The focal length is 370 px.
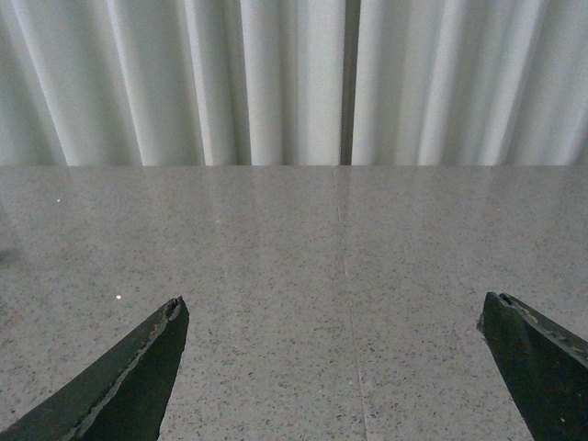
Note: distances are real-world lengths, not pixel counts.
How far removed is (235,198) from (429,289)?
11.99 inches

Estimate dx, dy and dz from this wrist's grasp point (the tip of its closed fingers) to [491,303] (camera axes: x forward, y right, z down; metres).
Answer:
(-0.003, 0.045, -0.001)

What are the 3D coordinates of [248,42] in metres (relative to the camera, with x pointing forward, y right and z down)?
(0.563, -0.071, -0.282)

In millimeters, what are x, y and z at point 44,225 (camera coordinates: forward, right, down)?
(476, -328, 1)

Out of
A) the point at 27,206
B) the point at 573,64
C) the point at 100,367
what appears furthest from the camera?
the point at 573,64

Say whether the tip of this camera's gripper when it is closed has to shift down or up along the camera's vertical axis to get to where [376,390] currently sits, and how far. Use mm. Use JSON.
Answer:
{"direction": "down", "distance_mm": 96}

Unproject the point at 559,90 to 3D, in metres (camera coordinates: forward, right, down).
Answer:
(0.613, 0.448, -0.228)

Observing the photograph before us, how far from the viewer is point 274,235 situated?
0.449m

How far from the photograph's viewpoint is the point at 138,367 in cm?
7.4

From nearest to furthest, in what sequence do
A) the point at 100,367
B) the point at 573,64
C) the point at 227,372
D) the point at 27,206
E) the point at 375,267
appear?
the point at 100,367 < the point at 227,372 < the point at 375,267 < the point at 27,206 < the point at 573,64

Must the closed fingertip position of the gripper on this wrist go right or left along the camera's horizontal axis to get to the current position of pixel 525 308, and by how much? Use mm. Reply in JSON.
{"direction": "right", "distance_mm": 49}

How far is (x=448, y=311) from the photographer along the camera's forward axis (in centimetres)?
33.1

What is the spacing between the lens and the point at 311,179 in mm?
605

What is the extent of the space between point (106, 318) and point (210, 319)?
0.312 feet

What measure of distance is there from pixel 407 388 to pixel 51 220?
48.0 centimetres

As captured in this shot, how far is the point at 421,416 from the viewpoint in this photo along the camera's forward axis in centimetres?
24.4

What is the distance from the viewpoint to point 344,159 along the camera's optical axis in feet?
2.219

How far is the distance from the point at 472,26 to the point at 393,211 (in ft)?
1.071

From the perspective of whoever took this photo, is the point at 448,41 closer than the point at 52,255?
No

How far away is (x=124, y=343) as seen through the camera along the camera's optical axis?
0.078m

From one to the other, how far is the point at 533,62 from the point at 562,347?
685mm

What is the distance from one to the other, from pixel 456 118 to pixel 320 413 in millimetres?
571

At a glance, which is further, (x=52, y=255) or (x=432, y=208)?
(x=432, y=208)

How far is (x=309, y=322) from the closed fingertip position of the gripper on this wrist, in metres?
0.230

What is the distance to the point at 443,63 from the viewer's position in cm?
57.6

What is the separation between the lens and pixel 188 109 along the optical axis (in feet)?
2.144

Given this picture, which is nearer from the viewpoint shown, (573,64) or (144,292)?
(144,292)
